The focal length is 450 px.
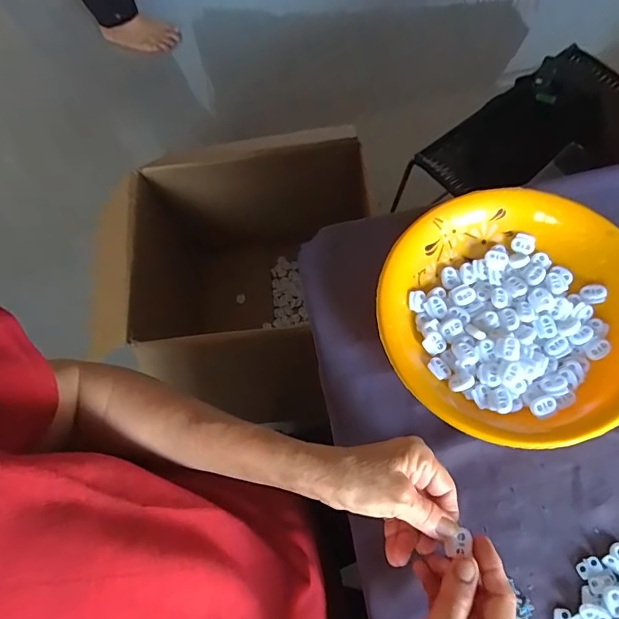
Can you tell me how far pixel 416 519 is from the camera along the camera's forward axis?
0.29 metres

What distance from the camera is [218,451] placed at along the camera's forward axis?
32.9 cm

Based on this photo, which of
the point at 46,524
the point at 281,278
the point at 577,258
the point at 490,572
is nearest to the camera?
the point at 46,524

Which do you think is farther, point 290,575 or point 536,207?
point 536,207

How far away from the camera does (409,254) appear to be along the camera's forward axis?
43.0 cm

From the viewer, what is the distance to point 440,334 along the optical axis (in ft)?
1.32

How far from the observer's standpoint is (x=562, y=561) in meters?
0.33

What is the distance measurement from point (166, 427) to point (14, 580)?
0.15 meters

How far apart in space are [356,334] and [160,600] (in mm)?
265

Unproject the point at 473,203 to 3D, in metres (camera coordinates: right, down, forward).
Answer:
(0.163, -0.101, 0.442)

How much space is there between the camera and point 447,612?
0.26 metres

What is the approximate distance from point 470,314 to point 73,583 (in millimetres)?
351

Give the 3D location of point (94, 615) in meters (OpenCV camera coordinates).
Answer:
(-0.100, 0.145, 0.209)

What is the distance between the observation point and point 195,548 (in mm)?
281

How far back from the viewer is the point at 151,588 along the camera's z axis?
0.777 ft

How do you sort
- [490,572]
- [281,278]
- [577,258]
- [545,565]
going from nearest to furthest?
[490,572] → [545,565] → [577,258] → [281,278]

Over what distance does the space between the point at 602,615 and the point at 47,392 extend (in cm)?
42.4

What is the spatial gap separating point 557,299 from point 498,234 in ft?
0.29

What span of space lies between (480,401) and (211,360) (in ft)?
1.51

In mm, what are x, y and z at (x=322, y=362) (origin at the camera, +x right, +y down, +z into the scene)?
(15, 53, 427)

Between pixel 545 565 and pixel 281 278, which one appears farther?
pixel 281 278

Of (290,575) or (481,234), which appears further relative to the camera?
(481,234)

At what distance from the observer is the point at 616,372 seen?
1.173 ft
